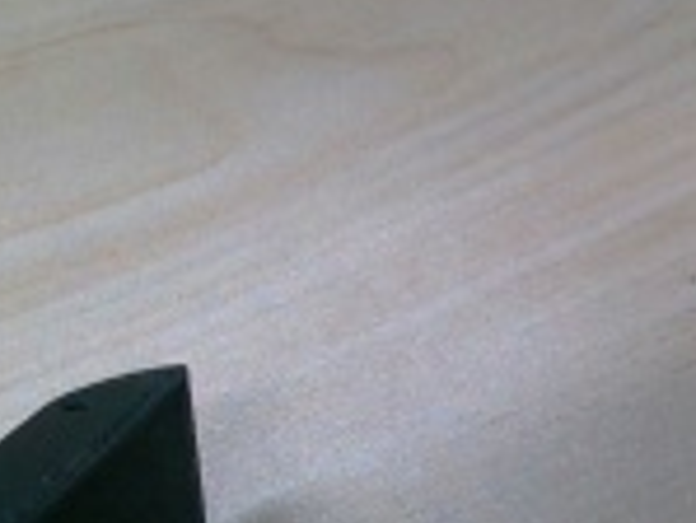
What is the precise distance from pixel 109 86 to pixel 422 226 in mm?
62

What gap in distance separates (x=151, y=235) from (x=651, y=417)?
83mm

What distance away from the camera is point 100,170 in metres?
0.179

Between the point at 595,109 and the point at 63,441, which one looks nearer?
the point at 63,441

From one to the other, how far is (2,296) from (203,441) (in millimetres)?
41

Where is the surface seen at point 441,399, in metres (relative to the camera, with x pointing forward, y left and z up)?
(0.148, -0.014, -0.020)

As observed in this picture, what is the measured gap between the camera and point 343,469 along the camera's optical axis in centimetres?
14.4

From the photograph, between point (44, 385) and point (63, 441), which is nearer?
point (63, 441)

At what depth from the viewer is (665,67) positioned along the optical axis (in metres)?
0.173

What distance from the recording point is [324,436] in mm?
147

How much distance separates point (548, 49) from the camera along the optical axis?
178 millimetres

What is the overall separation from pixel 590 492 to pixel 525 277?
0.037 m

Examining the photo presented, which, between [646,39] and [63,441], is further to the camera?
[646,39]

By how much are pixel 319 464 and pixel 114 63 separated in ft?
0.280

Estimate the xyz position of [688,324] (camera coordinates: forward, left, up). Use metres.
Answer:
(0.148, -0.051, -0.009)

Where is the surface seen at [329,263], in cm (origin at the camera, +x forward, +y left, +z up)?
(16.3, 0.2, -0.1)

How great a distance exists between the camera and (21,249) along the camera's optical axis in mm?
172

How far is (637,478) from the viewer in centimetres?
13.5

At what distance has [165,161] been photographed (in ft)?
0.581

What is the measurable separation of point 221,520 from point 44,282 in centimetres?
5.1

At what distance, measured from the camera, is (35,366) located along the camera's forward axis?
0.160m
